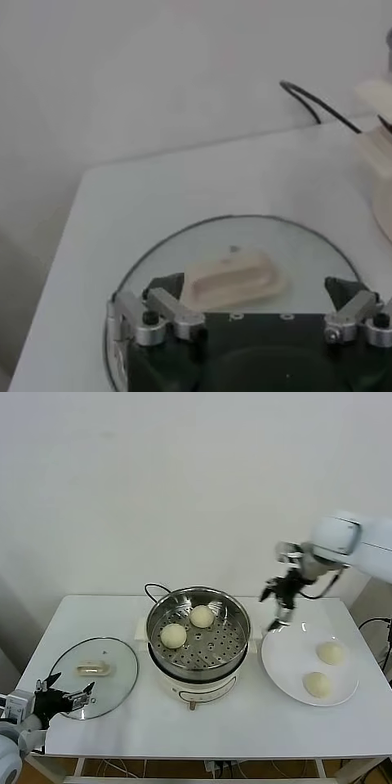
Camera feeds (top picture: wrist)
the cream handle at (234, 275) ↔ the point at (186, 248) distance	11.9 cm
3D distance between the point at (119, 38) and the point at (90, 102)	11.6 cm
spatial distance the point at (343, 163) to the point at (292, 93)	16.2 cm
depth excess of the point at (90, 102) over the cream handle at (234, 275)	26.5 cm
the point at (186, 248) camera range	45.1 cm
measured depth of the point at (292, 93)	61.7 cm
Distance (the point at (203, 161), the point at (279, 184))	15.0 cm
